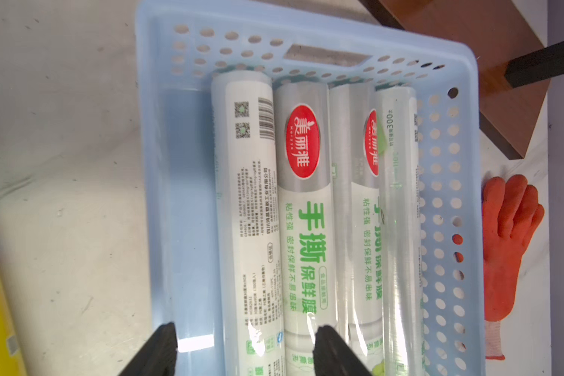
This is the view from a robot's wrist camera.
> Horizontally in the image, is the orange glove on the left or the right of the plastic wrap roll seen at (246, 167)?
Right
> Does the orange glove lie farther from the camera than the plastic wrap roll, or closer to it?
Farther
